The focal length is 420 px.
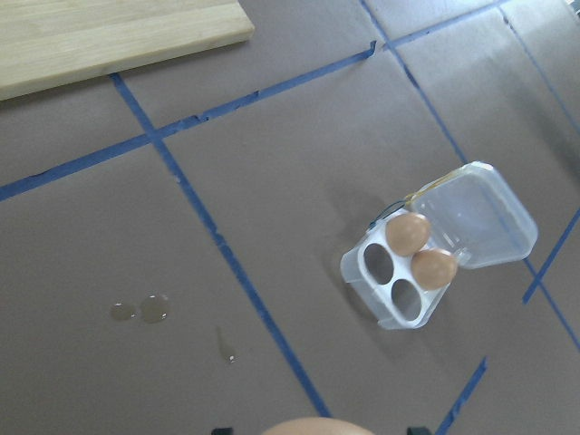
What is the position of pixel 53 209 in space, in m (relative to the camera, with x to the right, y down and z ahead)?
(-0.177, -0.008, 0.316)

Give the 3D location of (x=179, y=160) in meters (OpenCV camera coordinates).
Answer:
(-0.100, -0.054, 0.382)

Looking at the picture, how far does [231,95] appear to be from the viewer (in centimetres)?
43.6

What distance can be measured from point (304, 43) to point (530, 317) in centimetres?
46.8

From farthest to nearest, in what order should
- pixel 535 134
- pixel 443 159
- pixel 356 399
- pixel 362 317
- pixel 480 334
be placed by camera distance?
pixel 535 134, pixel 443 159, pixel 480 334, pixel 362 317, pixel 356 399

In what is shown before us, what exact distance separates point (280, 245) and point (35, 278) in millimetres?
204

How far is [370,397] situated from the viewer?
0.402m

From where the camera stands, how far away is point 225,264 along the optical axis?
0.371 metres

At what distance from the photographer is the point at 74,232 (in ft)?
1.043

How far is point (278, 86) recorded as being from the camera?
0.475 metres

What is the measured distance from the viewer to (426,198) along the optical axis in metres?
0.441

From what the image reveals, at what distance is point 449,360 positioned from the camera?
0.469 m

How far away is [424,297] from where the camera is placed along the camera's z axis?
1.426 ft

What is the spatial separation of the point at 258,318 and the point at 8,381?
18.5 centimetres

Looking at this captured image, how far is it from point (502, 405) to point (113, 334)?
0.437m

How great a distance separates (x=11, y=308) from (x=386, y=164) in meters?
0.413

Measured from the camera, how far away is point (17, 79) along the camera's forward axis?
0.320 m

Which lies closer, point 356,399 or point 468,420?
point 356,399

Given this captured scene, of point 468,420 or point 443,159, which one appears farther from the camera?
point 443,159

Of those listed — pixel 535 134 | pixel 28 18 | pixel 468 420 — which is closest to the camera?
pixel 28 18

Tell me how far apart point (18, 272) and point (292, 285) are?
0.220 metres

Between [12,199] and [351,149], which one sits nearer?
[12,199]

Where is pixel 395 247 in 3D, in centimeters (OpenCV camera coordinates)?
(10.8, 2.9, 43.2)
